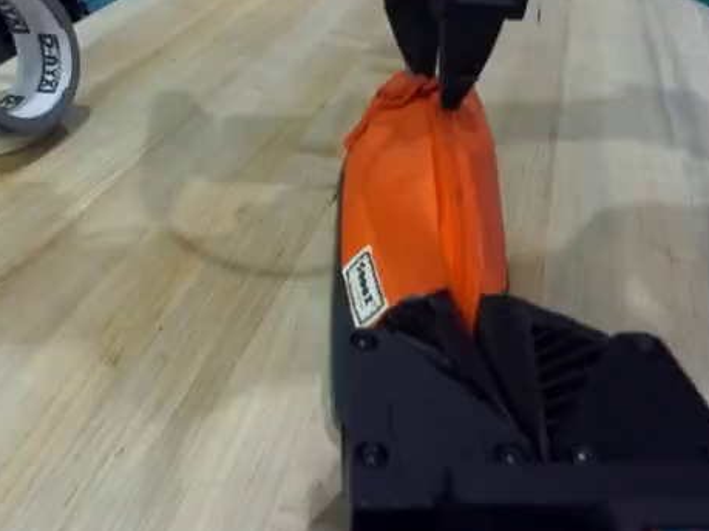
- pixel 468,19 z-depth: 0.239m
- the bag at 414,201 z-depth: 0.234m
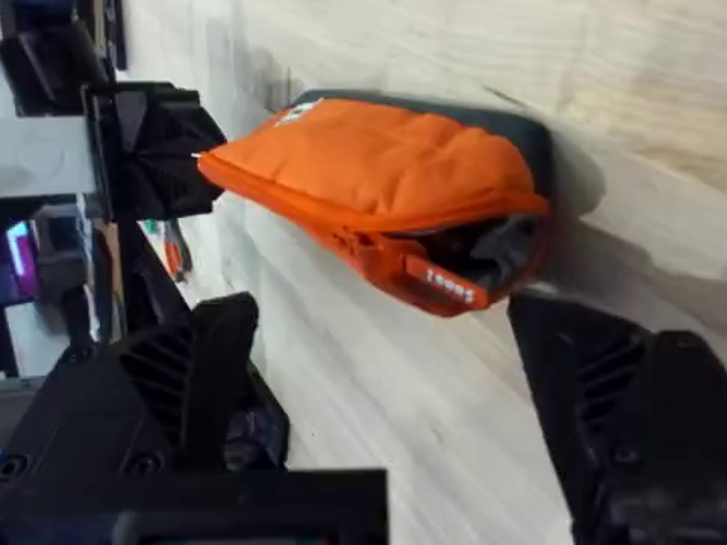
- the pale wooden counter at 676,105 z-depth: 0.191m
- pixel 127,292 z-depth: 1.524m
